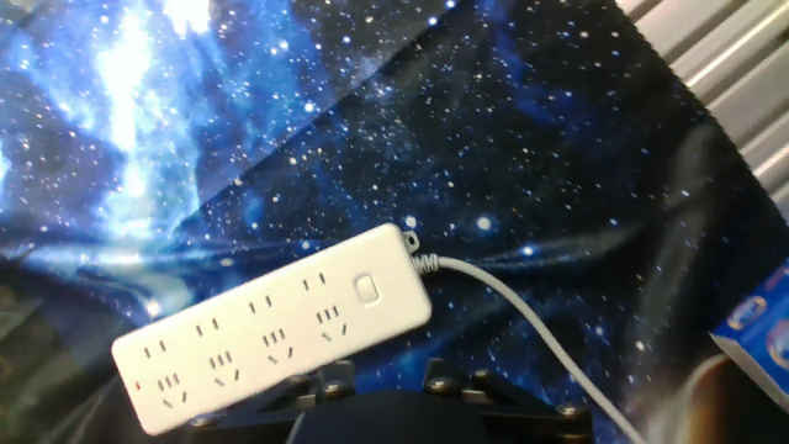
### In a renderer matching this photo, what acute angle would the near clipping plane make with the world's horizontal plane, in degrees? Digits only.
5

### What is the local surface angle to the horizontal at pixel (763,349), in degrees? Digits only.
12

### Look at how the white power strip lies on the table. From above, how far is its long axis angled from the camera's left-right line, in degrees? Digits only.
23

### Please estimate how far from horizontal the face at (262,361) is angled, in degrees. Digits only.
2

